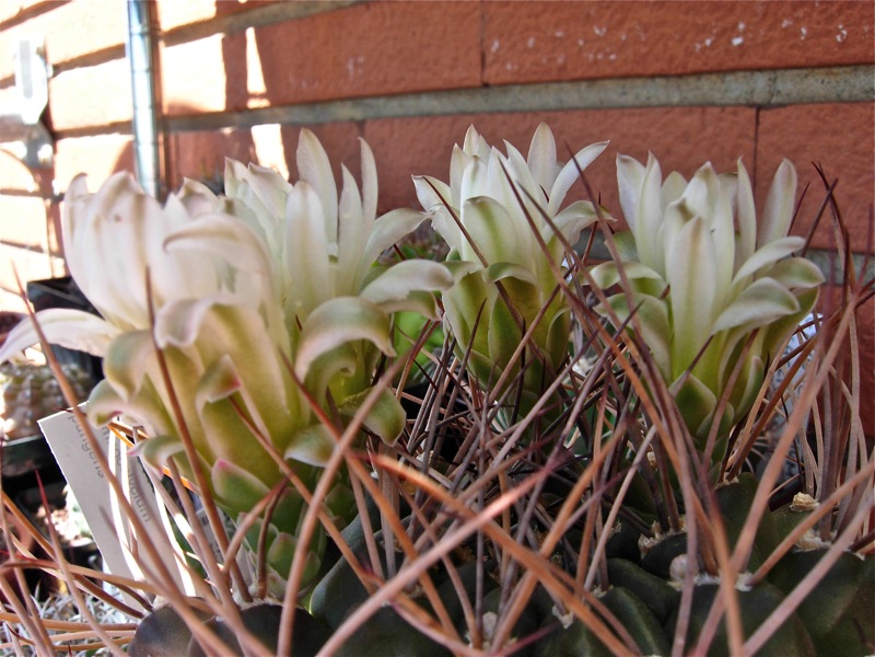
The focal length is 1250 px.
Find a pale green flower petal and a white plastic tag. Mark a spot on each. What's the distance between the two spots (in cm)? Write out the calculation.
Pale green flower petal: pixel (691, 290), depth ≈ 24.3 cm
White plastic tag: pixel (111, 504), depth ≈ 29.9 cm
Offset across the image ≈ 13.7 cm
Depth offset = 29.9 - 24.3 = 5.6 cm
Straight-line distance = sqrt(offset across the image^2 + depth offset^2) = sqrt(13.7^2 + 5.6^2) = 14.8 cm
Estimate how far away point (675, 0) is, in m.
0.438
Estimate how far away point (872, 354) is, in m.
0.419
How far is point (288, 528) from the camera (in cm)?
24.9
